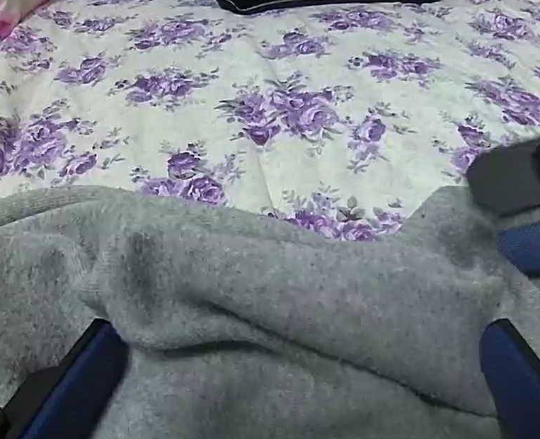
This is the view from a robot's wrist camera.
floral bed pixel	(x=233, y=98)
